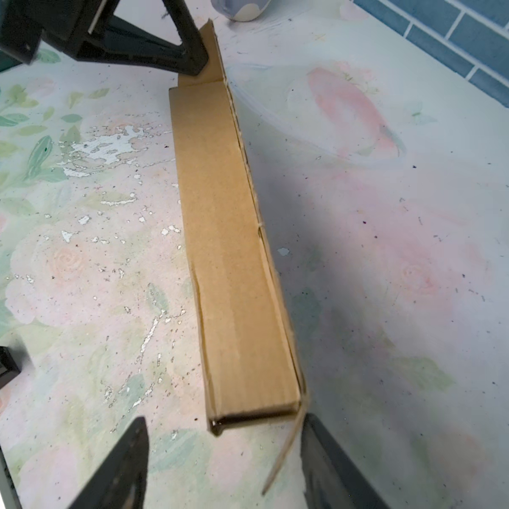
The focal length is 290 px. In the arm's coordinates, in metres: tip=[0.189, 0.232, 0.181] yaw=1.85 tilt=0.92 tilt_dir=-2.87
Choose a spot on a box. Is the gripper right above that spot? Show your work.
Box: pixel (251, 372)
Where the gripper would land: (216, 427)
Error right in the image ≈ 0.014 m
Error up in the image ≈ 0.019 m
Image right, in the arm's axes = (cos(yaw), sin(yaw)) = (cos(1.85), sin(1.85)) = (-0.276, 0.961)
Image up, in the arm's axes = (-sin(yaw), cos(yaw)) = (-0.961, -0.276)
Move = error right * image right + error up * image up = 0.014 * (-0.276, 0.961) + 0.019 * (-0.961, -0.276) = (-0.022, 0.008) m
Goal = tip + move = (0.189, 0.232) + (-0.022, 0.008) = (0.167, 0.240) m
Length of the move = sqrt((-0.022)^2 + 0.008^2) = 0.023 m
Lined up (within 0.02 m)? 0.023 >= 0.02, so no
